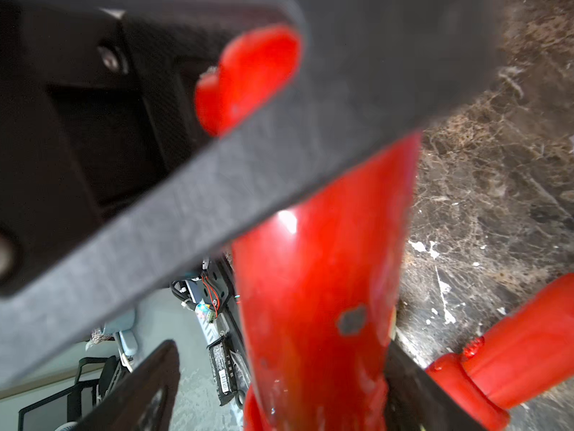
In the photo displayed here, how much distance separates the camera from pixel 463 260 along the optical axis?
7.98 inches

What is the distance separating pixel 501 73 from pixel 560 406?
0.221m

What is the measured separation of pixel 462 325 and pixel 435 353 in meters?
0.032

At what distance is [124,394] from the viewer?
65 mm

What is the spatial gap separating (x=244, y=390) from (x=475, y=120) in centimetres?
40.3

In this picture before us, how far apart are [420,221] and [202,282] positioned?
35.3 cm

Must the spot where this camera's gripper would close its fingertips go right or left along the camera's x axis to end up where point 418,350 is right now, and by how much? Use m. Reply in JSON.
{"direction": "right", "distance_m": 0.119}

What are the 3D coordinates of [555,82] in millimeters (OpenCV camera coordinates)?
(187, -86, 177)

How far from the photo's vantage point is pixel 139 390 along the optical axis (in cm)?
6.8

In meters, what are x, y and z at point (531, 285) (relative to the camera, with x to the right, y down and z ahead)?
(0.171, 0.046, 0.178)

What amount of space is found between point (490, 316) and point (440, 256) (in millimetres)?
50

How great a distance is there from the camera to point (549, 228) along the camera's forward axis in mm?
174

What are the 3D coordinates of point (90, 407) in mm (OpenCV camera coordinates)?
(-1738, 1576, 2049)

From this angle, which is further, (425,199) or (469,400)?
(425,199)

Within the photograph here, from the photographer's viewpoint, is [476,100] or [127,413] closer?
[127,413]

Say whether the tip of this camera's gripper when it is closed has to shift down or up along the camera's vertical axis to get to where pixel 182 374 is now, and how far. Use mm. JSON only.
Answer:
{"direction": "down", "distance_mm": 242}

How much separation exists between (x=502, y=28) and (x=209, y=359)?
0.525 m

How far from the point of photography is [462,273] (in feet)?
0.664

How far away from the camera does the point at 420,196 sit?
0.740 feet

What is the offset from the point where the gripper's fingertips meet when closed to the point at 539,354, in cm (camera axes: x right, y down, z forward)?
(15.2, 2.6, 5.4)

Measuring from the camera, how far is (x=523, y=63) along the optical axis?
0.188m

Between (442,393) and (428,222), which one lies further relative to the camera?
(428,222)

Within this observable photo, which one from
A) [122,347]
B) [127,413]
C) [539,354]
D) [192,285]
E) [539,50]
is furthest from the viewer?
[122,347]

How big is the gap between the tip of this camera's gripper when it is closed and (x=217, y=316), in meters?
0.337

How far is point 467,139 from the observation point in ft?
0.677

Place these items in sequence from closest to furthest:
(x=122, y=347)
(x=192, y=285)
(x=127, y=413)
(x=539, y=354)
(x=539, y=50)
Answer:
(x=127, y=413) < (x=539, y=354) < (x=539, y=50) < (x=192, y=285) < (x=122, y=347)

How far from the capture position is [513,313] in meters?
0.164
